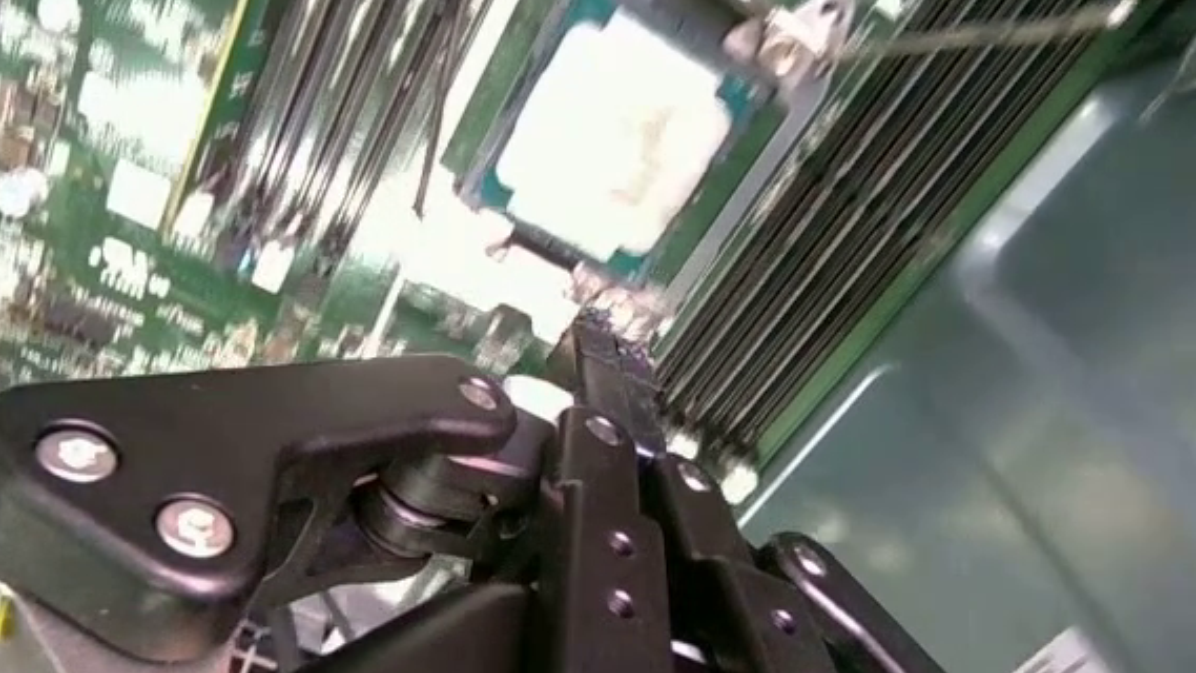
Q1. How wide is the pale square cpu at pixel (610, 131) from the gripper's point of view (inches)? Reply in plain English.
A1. The breadth of the pale square cpu at pixel (610, 131) is about 1.7 inches.

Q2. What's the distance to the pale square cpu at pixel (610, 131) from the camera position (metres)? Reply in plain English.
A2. The distance from the camera to the pale square cpu at pixel (610, 131) is 0.189 metres.

